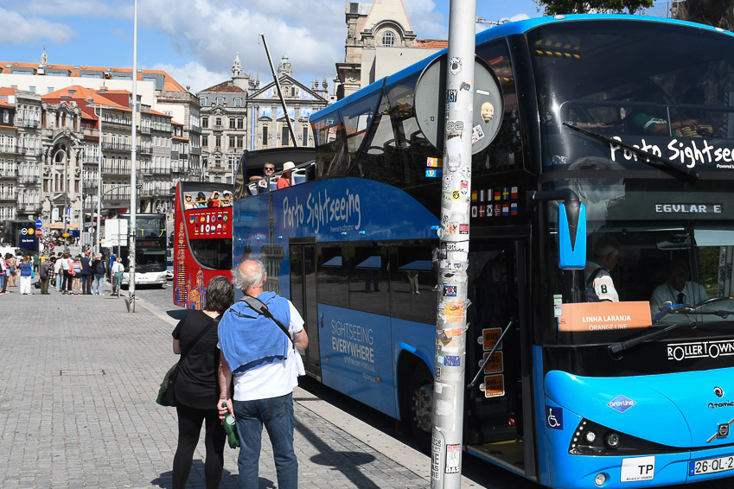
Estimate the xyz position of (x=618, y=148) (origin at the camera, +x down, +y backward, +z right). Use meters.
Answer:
(-0.68, -6.57, 1.77)

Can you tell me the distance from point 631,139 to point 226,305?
3.07 metres

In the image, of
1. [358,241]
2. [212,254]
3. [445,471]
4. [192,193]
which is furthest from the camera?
[192,193]

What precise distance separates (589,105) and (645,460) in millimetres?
2509

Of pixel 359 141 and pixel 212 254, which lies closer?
pixel 359 141

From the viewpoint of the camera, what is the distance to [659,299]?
653 cm

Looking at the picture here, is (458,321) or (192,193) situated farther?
(192,193)

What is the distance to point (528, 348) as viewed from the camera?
6642mm

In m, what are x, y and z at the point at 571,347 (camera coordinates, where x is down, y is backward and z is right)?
(0.70, -6.37, 1.39)

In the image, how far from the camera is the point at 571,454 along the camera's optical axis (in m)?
6.32

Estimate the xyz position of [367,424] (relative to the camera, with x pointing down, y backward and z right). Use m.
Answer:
(1.99, -10.42, 0.01)

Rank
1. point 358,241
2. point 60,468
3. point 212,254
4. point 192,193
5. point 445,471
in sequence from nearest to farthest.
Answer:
point 445,471
point 60,468
point 358,241
point 212,254
point 192,193

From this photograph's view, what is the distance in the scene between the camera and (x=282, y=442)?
6.17m

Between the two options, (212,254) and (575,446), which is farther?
(212,254)

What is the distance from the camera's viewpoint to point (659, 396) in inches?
252

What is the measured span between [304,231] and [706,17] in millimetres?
29985

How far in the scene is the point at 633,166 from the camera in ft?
21.5

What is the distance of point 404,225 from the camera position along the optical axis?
9040mm

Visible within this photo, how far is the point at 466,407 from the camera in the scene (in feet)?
24.9

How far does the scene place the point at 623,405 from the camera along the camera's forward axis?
634cm

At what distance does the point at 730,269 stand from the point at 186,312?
3866mm

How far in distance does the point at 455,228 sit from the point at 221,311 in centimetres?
170

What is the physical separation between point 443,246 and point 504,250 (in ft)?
4.05
